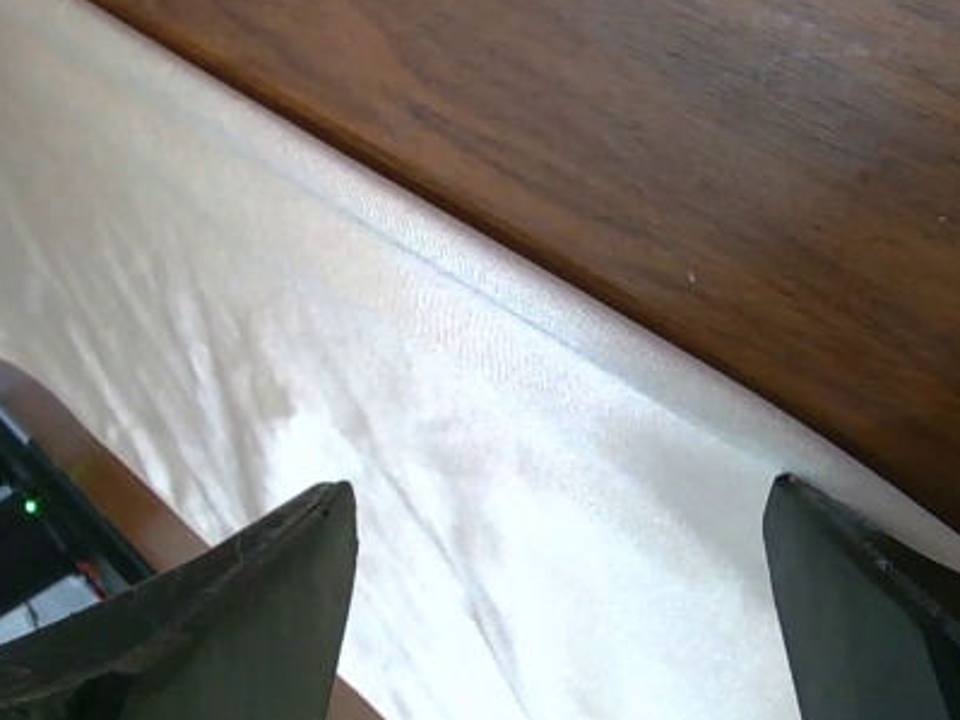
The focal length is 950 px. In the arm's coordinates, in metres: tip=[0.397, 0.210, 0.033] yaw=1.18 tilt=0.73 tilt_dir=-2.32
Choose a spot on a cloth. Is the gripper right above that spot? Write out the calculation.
Cloth: pixel (258, 321)
Spot straight below the gripper: (649, 427)
Error right in the image: about -0.132 m
Error up in the image: about -0.035 m (measured parallel to the ground, though from here the point appears above the landing spot)
Image right, in the arm's axes = (cos(yaw), sin(yaw)) = (cos(1.18), sin(1.18)) = (0.381, 0.925)
Image up, in the arm's axes = (-sin(yaw), cos(yaw)) = (-0.925, 0.381)
Move = error right * image right + error up * image up = -0.132 * (0.381, 0.925) + (-0.035) * (-0.925, 0.381) = (-0.018, -0.135) m
Target = tip + move = (0.397, 0.210) + (-0.018, -0.135) = (0.379, 0.075) m
Distance to move = sqrt((-0.018)^2 + (-0.135)^2) = 0.136 m
Lined up (within 0.02 m)? 0.136 >= 0.02, so no
